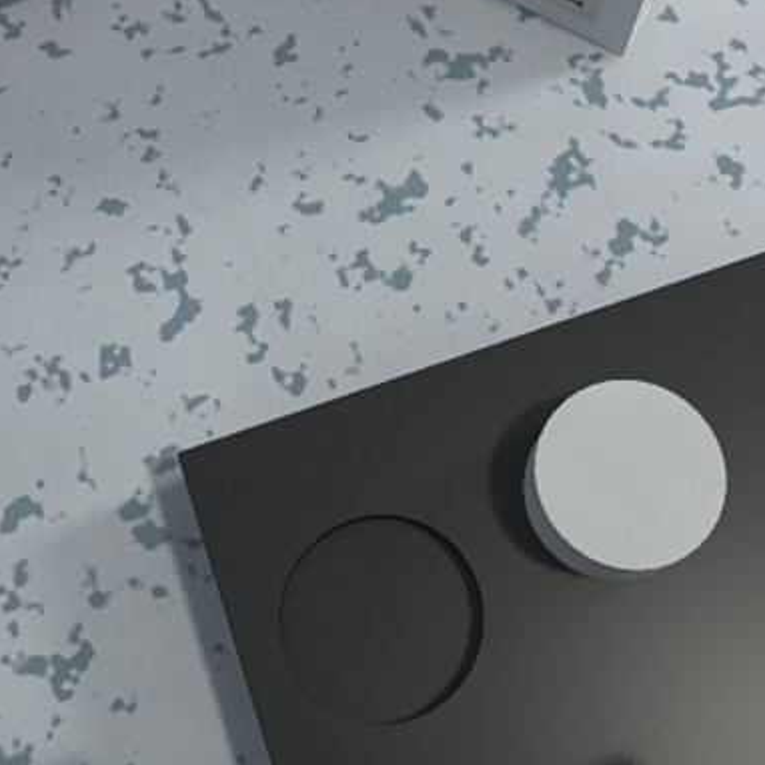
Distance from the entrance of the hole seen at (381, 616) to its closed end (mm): 5
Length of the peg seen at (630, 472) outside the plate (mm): 15
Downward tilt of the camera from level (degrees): 73
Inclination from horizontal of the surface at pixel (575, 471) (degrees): 0
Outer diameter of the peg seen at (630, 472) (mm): 33
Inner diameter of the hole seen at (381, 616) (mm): 36
